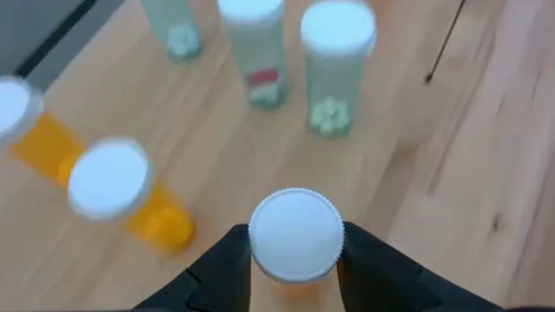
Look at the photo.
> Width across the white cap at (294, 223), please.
about 2.6 cm
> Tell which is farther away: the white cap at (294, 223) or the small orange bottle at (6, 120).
the small orange bottle
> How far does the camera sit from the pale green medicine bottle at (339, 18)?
about 13.1 cm
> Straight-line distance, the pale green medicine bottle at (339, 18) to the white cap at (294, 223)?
about 7.9 cm
